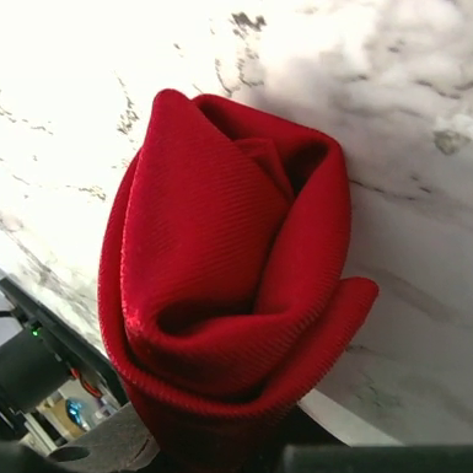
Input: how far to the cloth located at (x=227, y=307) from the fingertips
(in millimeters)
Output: Around 78 millimetres.
